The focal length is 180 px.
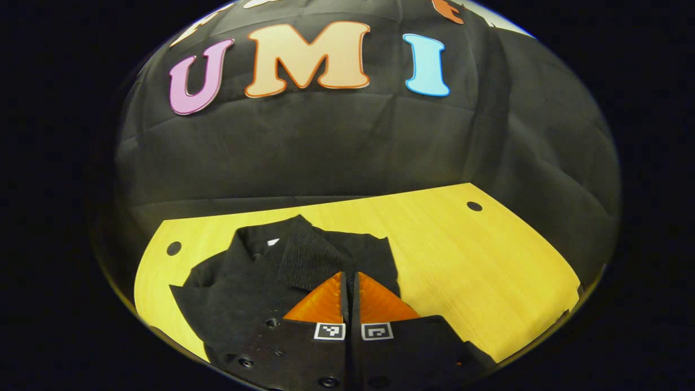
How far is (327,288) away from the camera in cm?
10.7

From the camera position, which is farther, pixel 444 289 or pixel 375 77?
pixel 375 77

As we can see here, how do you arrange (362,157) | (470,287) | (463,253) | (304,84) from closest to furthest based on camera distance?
1. (470,287)
2. (463,253)
3. (304,84)
4. (362,157)

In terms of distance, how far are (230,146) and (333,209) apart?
1.231 ft

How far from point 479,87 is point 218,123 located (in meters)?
0.934

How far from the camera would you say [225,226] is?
349 mm

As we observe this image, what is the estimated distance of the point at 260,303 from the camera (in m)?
0.194

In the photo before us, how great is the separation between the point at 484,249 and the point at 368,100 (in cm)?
52.7

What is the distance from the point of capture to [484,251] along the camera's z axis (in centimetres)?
29.5

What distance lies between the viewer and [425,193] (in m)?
0.513

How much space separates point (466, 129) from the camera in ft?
1.671

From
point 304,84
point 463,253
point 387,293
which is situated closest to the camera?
point 387,293

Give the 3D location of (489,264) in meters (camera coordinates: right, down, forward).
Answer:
(0.296, 0.165, 0.260)

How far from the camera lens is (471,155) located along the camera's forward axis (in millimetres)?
563

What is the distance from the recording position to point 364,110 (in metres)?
0.453

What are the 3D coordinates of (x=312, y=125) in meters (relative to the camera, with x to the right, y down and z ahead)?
(-0.097, -0.217, 0.453)

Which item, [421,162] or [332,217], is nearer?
[332,217]

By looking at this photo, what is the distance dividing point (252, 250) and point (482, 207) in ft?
2.020

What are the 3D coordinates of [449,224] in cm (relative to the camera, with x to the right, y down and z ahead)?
(24.7, 8.0, 38.2)

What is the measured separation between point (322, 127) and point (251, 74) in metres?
0.290

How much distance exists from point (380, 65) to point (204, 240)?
68.5 cm

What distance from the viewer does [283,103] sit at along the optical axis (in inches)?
15.94

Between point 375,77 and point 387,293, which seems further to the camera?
point 375,77
